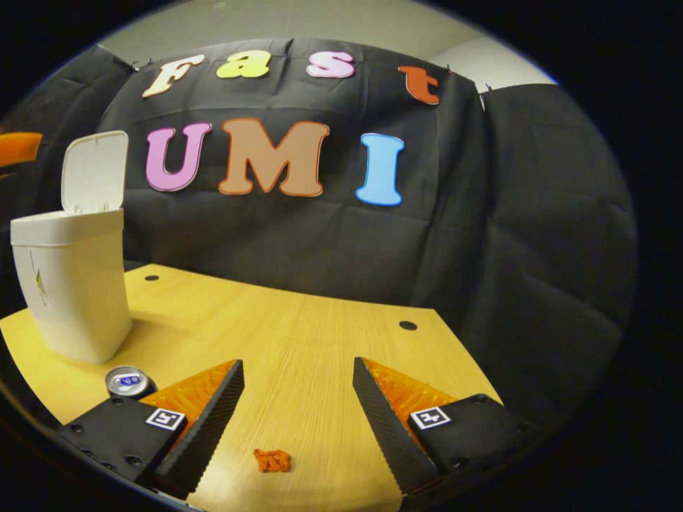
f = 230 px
Question: Give me the depth of the wooden desk at <284, 335>. Tell me briefly.
Answer: Roughly 46.4 cm from the viewpoint.

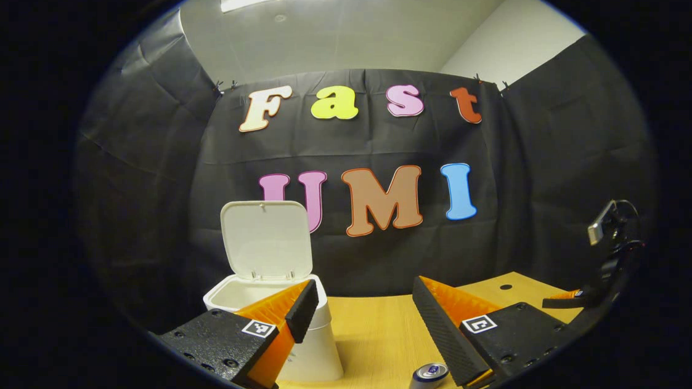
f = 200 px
Question: Give me the depth of the spot at <414, 215>. Tell me briefly.
Answer: Roughly 75.7 cm from the viewpoint.

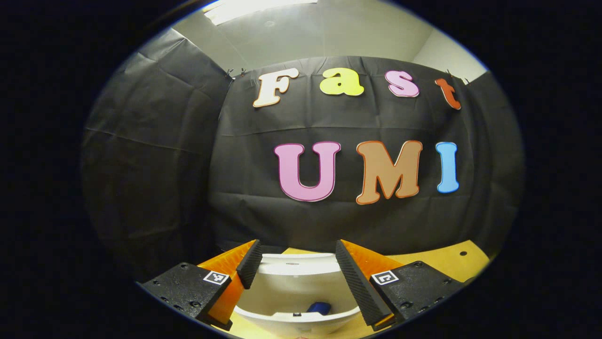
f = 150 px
Question: Give me the depth of the spot at <248, 276>. Tell me briefly.
Answer: Roughly 8.7 cm from the viewpoint.

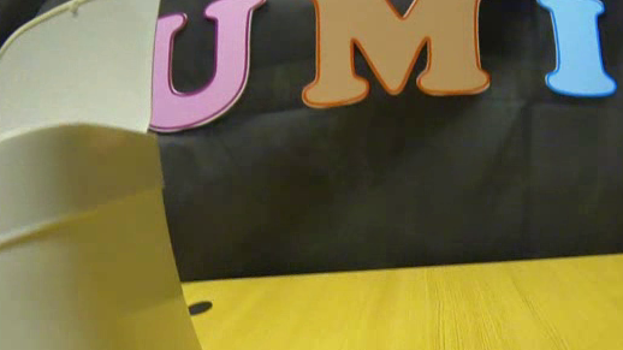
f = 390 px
Question: Give me the depth of the spot at <432, 168>. Tell me briefly.
Answer: Roughly 64.5 cm from the viewpoint.

